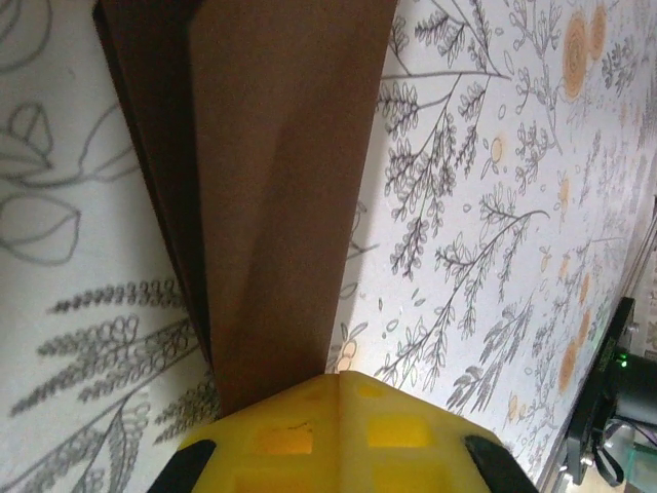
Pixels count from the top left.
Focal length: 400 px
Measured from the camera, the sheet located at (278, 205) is 7.5 centimetres away.
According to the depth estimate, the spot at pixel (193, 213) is 6.4 centimetres from the camera.
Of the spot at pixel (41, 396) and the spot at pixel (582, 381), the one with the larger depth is the spot at pixel (582, 381).
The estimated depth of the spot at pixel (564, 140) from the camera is 20.0 centimetres.
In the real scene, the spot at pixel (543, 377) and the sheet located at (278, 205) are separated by 22.9 centimetres, point to point.
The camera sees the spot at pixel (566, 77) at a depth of 18.9 centimetres.
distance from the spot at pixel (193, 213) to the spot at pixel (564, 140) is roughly 20.0 centimetres
